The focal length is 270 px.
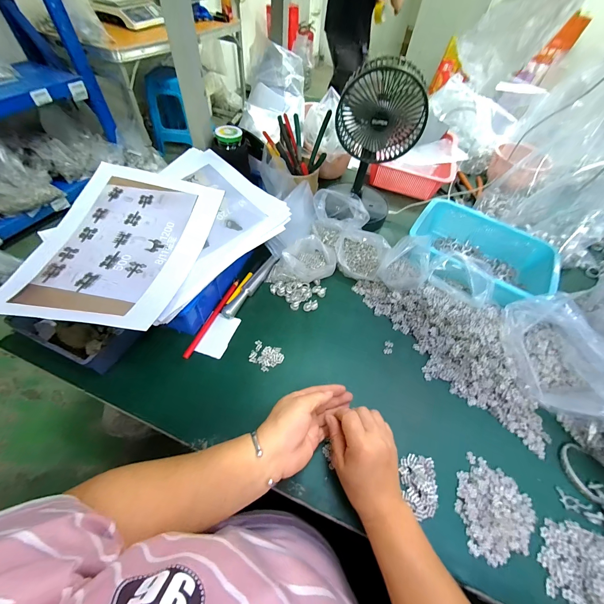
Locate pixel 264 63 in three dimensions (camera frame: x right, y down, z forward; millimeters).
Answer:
(-87, -557, 628)

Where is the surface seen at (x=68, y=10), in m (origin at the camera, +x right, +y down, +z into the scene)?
(-0.982, -1.228, 1.134)

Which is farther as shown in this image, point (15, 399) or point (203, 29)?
point (203, 29)

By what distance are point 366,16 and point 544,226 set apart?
5.375ft

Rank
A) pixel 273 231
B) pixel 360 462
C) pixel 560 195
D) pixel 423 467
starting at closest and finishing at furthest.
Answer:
1. pixel 360 462
2. pixel 423 467
3. pixel 273 231
4. pixel 560 195

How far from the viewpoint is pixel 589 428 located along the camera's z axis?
14.50 inches

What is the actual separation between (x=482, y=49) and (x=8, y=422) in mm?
1671

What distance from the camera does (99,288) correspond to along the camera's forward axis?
0.35 meters

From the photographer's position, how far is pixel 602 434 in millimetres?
355

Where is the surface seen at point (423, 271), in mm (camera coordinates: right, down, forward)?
(217, -55, 479)

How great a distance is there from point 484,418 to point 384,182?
1.890 ft

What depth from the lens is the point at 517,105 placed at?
2.642 ft

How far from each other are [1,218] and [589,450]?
7.366 ft

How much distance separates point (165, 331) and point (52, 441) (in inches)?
40.93

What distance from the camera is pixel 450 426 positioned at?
388 mm

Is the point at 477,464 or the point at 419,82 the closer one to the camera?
the point at 477,464

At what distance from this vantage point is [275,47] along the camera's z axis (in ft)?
1.93

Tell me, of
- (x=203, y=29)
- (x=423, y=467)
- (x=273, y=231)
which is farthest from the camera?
(x=203, y=29)

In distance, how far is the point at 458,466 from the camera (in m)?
0.36

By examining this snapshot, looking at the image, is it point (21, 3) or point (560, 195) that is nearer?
point (560, 195)

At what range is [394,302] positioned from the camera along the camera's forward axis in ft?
1.61

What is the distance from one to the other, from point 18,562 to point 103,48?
188.7 centimetres

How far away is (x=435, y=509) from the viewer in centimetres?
32.5
